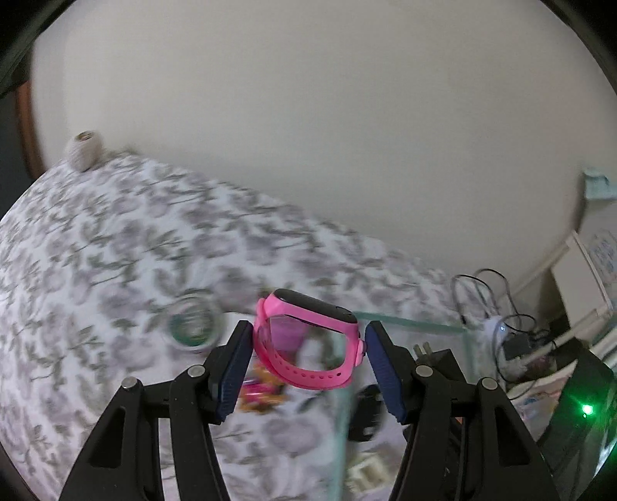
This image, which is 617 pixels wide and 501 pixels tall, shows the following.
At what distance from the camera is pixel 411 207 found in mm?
418

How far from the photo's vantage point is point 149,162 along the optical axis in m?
0.416

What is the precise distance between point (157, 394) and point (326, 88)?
0.413 meters

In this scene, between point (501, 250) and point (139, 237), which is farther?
point (501, 250)

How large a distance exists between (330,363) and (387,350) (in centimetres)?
21.3

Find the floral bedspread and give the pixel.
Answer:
(96, 278)

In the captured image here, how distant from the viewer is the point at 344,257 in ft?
1.284

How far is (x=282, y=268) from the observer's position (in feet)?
1.134

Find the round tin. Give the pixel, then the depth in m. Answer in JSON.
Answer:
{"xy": [193, 326], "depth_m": 0.233}

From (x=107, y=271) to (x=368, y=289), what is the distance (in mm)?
407

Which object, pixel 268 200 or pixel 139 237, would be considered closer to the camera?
pixel 139 237

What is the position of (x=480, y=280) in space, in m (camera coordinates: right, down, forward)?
(0.412, 0.036, 0.454)

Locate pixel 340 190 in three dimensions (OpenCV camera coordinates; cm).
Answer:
(6.3, -14.1, 43.0)

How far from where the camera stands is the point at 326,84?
0.295 meters

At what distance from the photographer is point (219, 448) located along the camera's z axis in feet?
0.604

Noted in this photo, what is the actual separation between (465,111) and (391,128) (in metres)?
0.136

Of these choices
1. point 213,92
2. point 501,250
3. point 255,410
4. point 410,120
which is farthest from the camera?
point 501,250

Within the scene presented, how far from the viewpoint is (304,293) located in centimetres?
33.1

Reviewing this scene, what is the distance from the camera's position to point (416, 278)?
0.411 metres
